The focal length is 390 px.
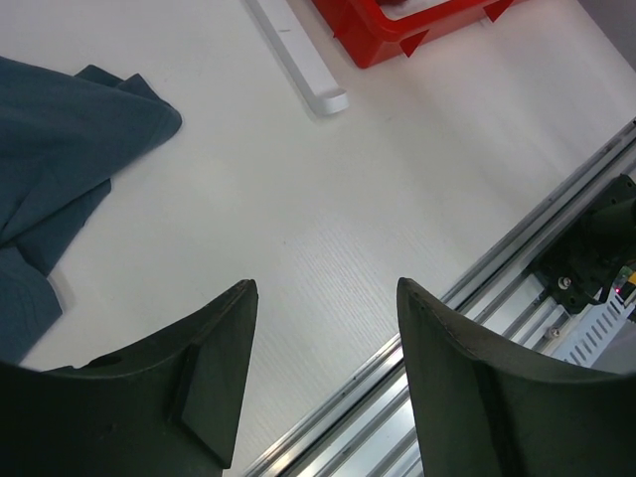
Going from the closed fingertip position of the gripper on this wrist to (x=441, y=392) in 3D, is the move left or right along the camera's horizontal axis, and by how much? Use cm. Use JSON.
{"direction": "right", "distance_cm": 2.7}

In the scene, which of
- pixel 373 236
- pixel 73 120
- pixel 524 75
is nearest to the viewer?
pixel 73 120

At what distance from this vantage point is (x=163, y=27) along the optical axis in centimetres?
36.6

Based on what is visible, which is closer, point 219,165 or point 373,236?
point 219,165

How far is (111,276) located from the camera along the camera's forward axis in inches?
11.91

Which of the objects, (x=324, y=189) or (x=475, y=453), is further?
(x=324, y=189)

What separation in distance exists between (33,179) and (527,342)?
1.498 ft

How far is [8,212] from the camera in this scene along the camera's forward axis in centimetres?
27.7

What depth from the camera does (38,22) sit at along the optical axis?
13.23 inches

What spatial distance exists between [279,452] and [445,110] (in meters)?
0.377

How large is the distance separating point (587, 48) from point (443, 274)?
16.18 inches

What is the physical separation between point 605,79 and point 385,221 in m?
0.406

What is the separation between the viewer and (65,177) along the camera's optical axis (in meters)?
0.288

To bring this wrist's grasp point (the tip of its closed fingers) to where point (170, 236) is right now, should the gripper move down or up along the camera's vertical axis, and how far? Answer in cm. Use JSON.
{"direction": "up", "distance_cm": 2.2}

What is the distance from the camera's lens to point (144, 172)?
0.329m

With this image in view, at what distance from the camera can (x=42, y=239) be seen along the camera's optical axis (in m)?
0.289

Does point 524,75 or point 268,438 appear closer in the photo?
point 268,438

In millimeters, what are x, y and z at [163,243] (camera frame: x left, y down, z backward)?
(131, 4, -319)

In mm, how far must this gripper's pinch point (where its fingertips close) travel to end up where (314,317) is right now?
194

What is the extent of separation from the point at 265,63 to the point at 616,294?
1.492 ft

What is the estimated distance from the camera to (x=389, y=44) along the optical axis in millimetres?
377

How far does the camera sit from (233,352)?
11.4 centimetres

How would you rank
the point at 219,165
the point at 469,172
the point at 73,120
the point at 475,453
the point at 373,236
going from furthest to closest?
the point at 469,172, the point at 373,236, the point at 219,165, the point at 73,120, the point at 475,453

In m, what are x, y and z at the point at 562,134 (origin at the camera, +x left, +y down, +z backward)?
(-0.295, -0.128, -0.472)

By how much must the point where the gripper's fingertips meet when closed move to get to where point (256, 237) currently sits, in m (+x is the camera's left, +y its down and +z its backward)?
(0.059, -0.021, -0.192)

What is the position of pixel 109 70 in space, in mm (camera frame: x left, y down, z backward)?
(190, -151, -342)
